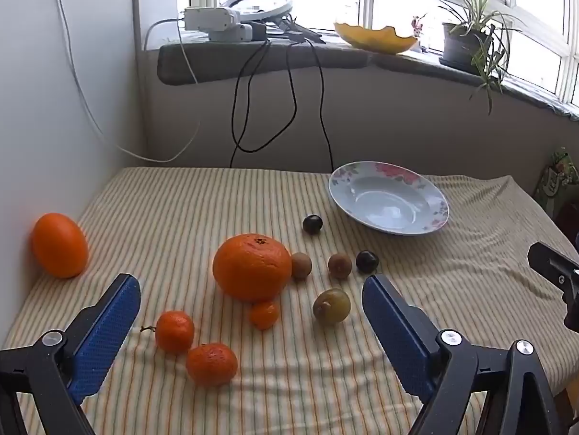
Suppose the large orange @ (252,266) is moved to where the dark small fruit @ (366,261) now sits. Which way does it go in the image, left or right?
right

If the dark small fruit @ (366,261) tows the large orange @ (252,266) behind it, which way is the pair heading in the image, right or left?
right

